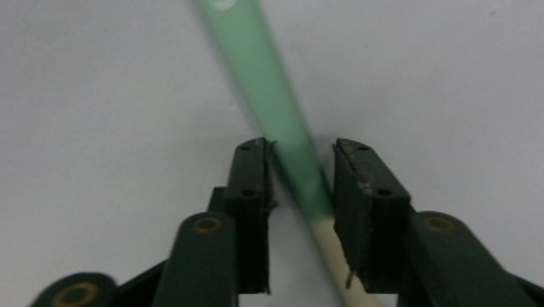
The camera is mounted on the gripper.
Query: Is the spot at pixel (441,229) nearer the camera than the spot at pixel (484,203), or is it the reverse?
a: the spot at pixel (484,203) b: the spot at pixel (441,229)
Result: b
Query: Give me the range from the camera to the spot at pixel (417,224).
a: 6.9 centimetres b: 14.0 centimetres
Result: a
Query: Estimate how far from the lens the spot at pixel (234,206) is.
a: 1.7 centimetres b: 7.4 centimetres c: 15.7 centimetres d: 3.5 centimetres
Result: b
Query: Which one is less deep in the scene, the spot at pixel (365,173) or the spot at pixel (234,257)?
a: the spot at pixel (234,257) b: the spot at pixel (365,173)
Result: a
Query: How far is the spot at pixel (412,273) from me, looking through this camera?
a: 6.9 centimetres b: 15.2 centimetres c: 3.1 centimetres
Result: a
